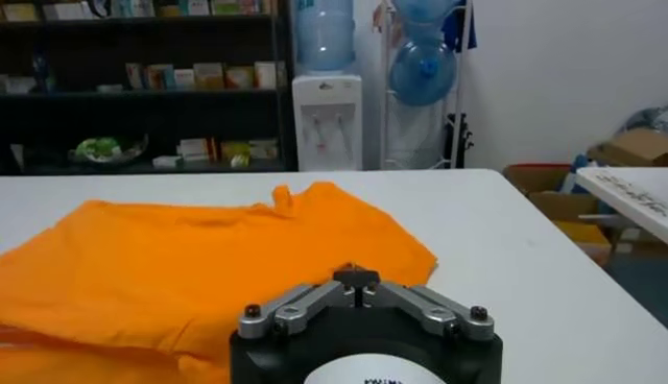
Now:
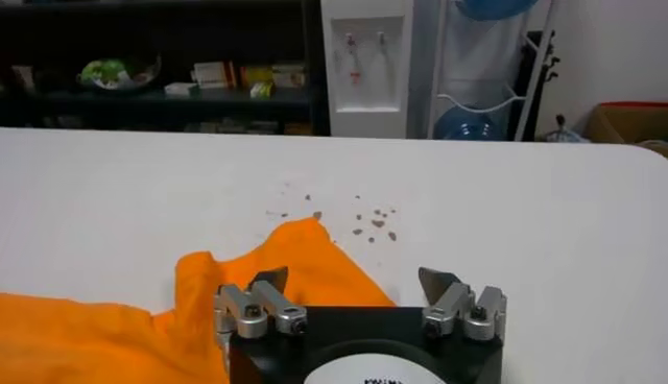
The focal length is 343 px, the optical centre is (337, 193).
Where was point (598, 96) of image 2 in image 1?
[506, 160]
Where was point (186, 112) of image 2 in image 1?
hidden
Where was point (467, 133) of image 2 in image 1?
hidden
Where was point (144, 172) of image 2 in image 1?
[204, 193]
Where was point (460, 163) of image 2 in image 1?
[394, 180]
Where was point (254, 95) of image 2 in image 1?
[234, 164]
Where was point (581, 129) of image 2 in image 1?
hidden
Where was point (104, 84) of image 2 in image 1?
[96, 158]
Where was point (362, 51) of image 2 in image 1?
[325, 128]
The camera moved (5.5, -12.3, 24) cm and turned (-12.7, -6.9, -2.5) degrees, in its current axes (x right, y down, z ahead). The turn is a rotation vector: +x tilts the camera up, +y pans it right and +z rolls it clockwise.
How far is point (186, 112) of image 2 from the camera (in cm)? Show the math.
In image 1: hidden, so can't triangulate
Estimated depth ≈ 162.0 cm
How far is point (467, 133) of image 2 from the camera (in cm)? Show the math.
In image 1: hidden, so can't triangulate
Estimated depth ≈ 137.5 cm
